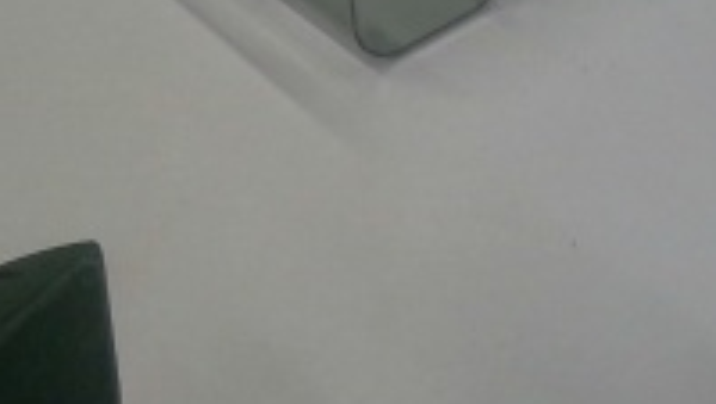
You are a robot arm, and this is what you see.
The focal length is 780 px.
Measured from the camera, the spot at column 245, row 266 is 193 millimetres away.
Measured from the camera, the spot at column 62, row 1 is 278 millimetres away.
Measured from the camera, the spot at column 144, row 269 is 194 millimetres away.
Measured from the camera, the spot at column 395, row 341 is 174 millimetres away.
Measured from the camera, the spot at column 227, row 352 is 176 millimetres away.
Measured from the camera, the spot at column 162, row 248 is 198 millimetres away.
